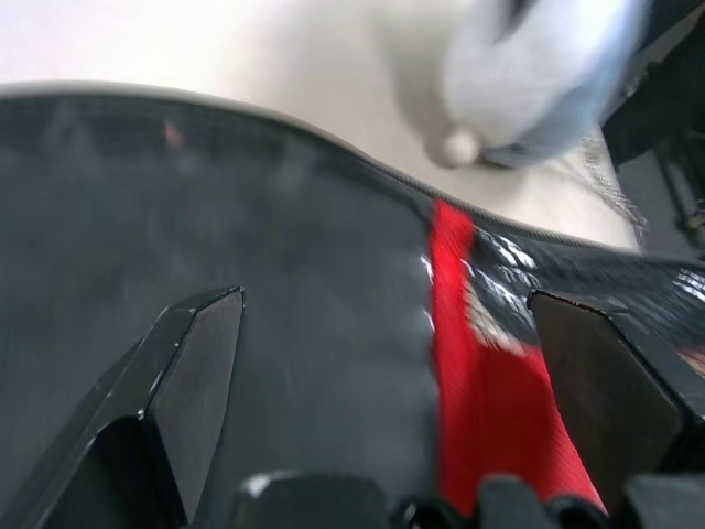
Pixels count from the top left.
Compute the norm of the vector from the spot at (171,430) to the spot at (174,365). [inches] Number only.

0.4

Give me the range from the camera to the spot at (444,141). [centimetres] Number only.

19.5

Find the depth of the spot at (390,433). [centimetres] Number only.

10.5

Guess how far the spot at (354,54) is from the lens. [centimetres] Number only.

21.9

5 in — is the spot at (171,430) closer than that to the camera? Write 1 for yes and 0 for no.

1

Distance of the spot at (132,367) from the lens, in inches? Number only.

2.6

